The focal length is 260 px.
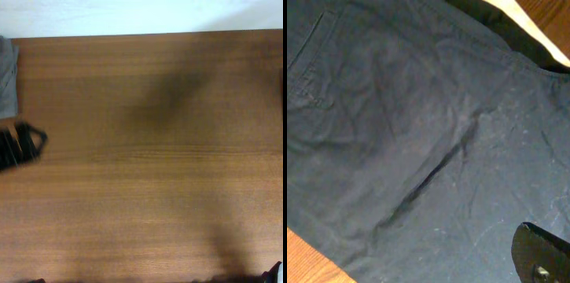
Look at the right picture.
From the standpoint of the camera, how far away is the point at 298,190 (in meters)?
0.24

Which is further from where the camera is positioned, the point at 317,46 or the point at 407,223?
the point at 407,223

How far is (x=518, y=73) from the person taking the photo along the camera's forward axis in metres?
0.27

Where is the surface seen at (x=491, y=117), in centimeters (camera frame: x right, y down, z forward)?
(6.4, -2.5, 27.3)

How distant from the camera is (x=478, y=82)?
0.862 feet

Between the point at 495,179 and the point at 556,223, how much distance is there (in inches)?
3.78

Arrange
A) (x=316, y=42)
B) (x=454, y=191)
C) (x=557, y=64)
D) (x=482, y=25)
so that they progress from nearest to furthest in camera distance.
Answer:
(x=316, y=42), (x=482, y=25), (x=454, y=191), (x=557, y=64)

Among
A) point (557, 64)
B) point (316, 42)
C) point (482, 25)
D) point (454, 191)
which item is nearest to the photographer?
point (316, 42)

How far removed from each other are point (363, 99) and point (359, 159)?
5.9 centimetres

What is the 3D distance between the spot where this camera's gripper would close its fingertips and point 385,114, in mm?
169

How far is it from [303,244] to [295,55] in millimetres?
192

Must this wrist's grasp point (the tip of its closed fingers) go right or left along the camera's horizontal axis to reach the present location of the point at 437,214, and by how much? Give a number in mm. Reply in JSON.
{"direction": "right", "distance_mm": 22}

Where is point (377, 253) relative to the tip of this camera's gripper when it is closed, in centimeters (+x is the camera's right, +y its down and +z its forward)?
(-4.2, 8.4, 17.1)

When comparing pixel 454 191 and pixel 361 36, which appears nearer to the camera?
pixel 361 36

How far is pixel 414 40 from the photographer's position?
245 mm

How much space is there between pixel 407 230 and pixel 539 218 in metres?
0.15

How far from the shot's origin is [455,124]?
0.869 ft

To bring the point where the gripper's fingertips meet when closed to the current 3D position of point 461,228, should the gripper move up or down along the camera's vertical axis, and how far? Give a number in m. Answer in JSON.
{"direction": "down", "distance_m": 0.061}

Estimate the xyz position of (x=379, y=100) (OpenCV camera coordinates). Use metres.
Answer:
(-0.048, -0.040, 0.246)

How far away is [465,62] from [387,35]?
80mm

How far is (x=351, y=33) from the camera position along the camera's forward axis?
23.3 cm

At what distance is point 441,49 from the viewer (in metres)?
0.25

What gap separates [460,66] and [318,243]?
0.23 meters

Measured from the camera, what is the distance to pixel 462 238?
0.944 ft

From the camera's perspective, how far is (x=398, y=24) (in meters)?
0.24

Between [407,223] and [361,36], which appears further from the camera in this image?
[407,223]

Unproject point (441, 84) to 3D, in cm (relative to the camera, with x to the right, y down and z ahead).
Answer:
(1.2, -5.6, 25.5)
